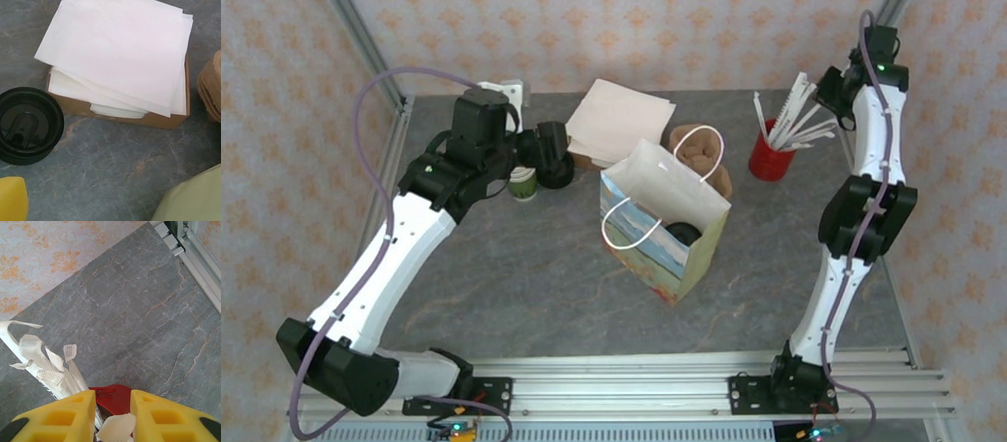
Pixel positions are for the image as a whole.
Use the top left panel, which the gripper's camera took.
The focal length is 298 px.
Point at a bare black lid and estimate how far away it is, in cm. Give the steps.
Pixel: (28, 124)
Edge pixels: (28, 86), (30, 163)
Apparent size = sqrt((30 - 28)**2 + (163 - 86)**2) = 77 px
Real size ~ 9.4 cm
Depth = focal length * real size / apparent size = 298 * 9.4 / 77 = 36.4 cm
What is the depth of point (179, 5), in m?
0.630
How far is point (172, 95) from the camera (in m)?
0.438
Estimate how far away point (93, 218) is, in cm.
37.8
